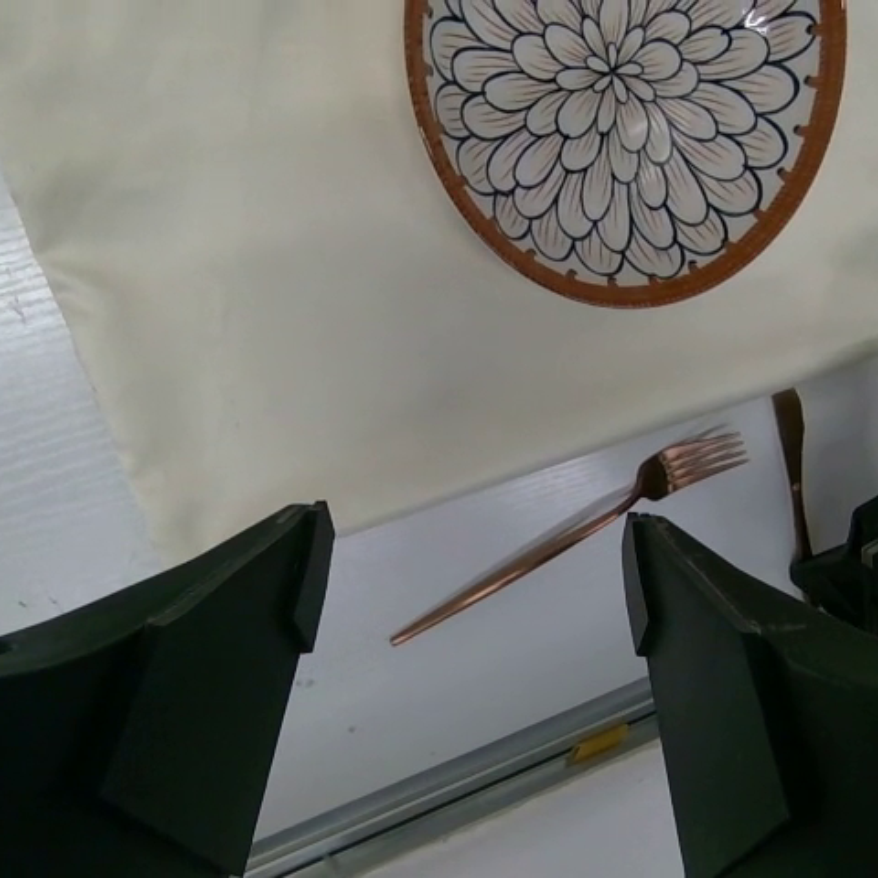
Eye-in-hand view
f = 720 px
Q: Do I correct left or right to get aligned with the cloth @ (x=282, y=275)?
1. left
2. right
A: 1
